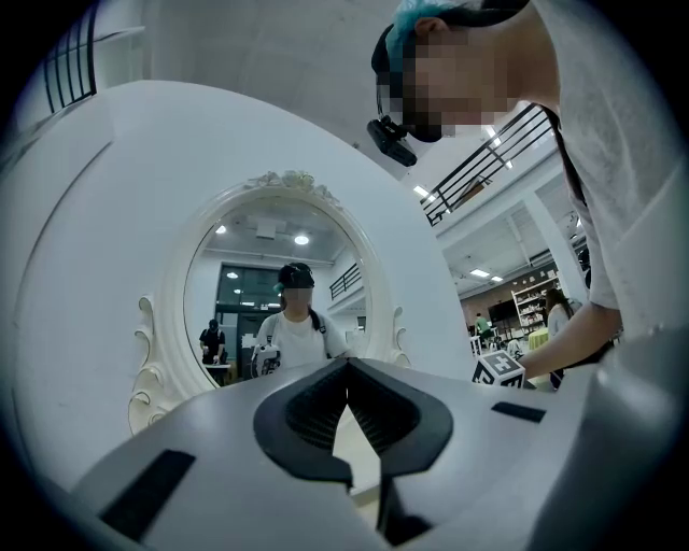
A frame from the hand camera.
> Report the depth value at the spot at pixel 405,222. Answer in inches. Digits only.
30.8
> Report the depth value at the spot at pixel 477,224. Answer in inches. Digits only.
90.0
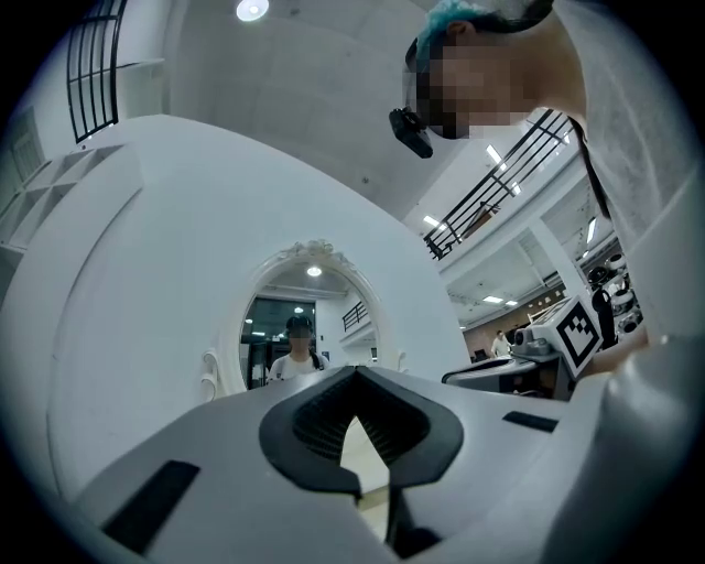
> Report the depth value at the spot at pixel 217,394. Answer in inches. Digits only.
11.0
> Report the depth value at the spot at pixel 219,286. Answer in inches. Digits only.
16.7
